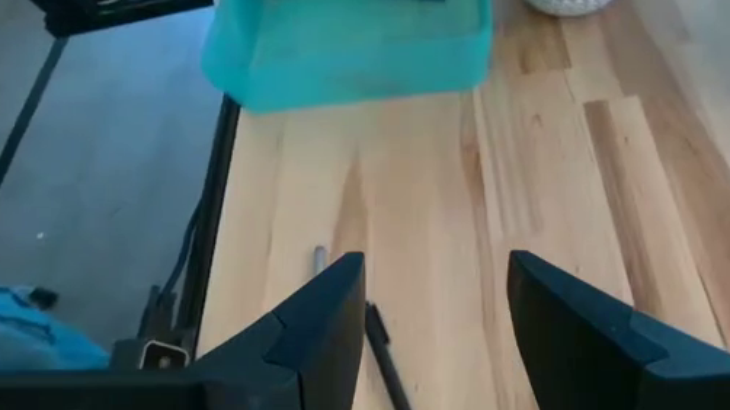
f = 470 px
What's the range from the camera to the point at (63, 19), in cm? 60.7 cm.
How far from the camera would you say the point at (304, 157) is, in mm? 425 mm.
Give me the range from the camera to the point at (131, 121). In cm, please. 186.6 cm.
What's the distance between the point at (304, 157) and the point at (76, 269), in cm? 148.1 cm.
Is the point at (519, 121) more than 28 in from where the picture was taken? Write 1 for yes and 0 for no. 0
